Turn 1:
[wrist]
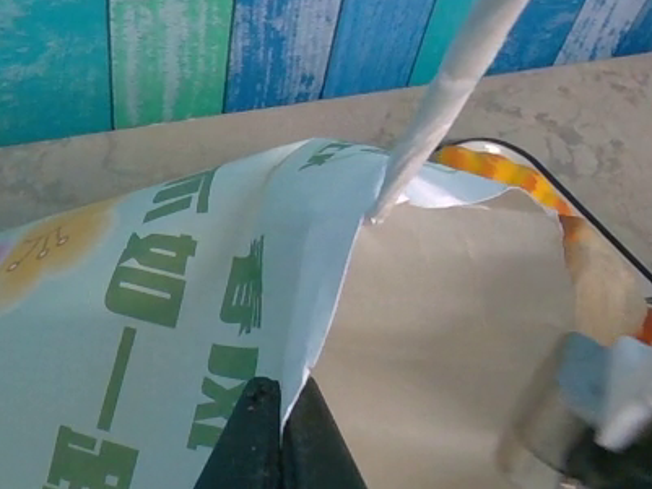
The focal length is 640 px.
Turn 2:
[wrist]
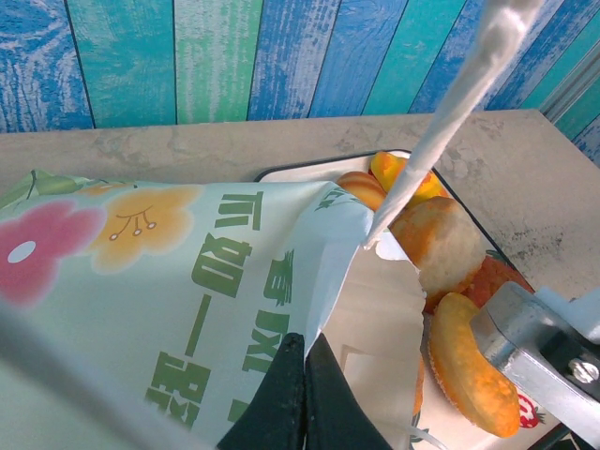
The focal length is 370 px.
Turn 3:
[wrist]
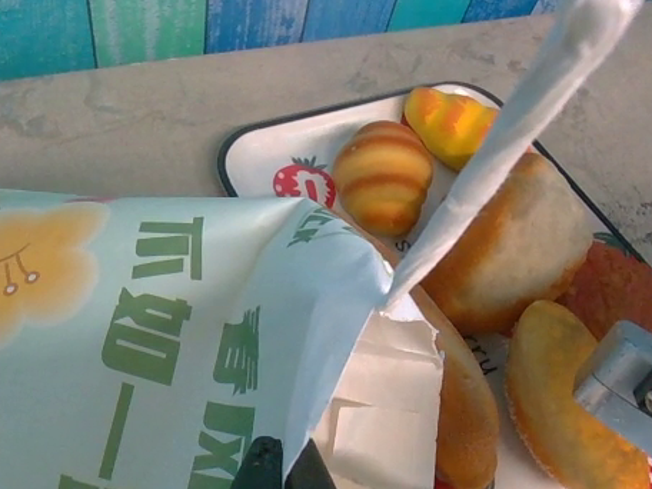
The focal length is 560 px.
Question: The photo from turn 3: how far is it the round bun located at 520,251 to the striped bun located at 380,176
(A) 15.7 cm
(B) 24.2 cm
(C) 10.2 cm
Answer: C

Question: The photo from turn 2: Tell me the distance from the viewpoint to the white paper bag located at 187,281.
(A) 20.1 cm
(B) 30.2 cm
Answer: A

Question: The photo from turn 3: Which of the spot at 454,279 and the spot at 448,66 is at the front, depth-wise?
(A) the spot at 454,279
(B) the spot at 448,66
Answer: A

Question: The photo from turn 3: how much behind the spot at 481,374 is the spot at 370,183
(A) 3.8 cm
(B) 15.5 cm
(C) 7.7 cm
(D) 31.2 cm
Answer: C

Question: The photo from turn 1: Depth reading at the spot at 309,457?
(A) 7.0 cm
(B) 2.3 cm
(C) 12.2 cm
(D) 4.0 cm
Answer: A

